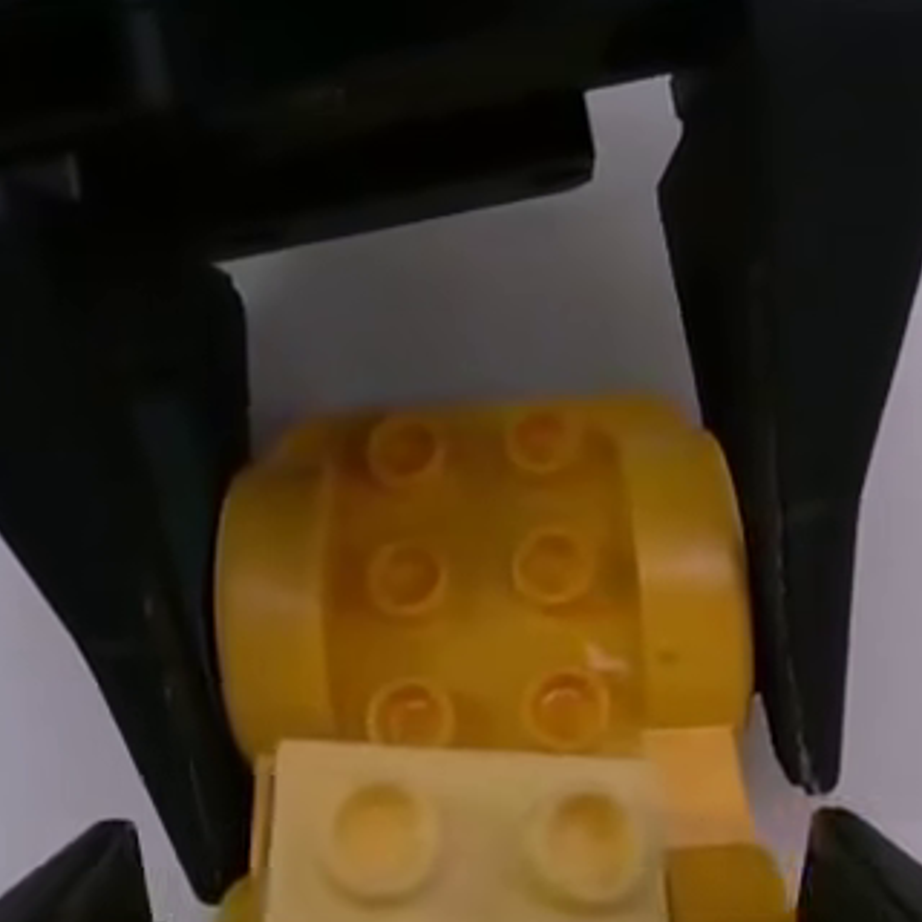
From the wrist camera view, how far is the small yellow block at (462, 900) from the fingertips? It measures 5 mm.
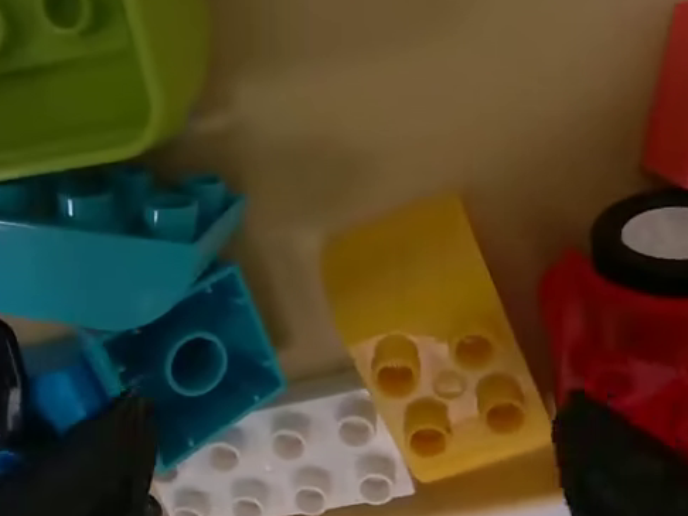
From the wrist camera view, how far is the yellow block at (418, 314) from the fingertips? It measures 25 mm.
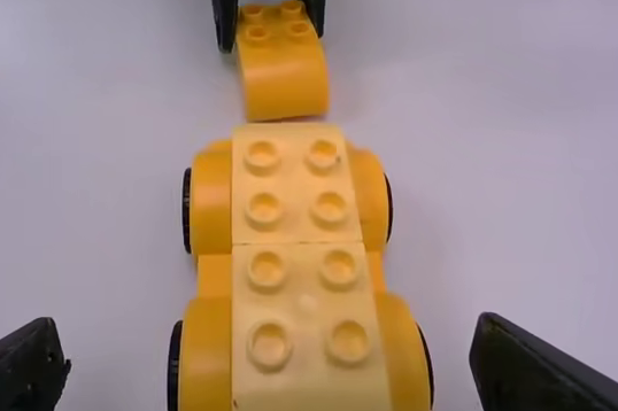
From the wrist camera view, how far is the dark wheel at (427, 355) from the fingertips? It measures 39 mm.
